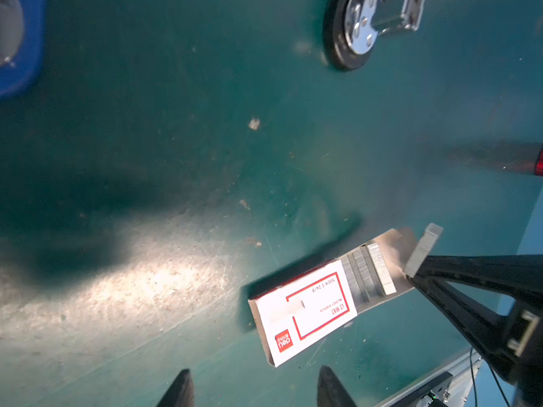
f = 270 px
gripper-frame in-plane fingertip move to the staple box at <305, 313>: 3.3 cm right, then 4.7 cm down.
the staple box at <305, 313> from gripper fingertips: 9.0 cm.
